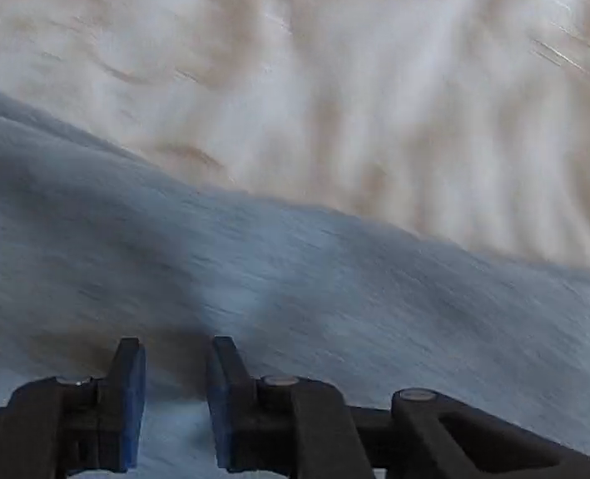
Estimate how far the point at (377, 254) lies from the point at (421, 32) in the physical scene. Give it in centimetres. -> That's roughly 7.9cm.
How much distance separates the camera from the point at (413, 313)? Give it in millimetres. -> It's 160mm away.
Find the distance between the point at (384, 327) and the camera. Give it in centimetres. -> The point at (384, 327) sits about 15.6cm away.
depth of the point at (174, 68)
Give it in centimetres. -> 19.4cm.
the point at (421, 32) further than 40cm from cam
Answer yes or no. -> No.
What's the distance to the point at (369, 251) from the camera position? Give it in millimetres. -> 169mm.
